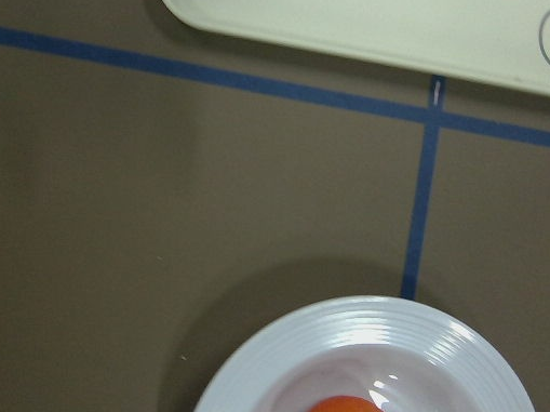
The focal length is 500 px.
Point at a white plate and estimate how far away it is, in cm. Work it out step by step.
Location: (397, 353)
Opposite edges: (215, 375), (515, 375)
Size in pixels = 515 - 215 = 300 px
True size ≈ 17.7 cm
Distance = focal length · true size / size in pixels = 500 · 17.7 / 300 = 29.5 cm
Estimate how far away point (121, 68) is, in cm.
30.9
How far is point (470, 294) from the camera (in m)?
0.330
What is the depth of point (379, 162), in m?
0.324
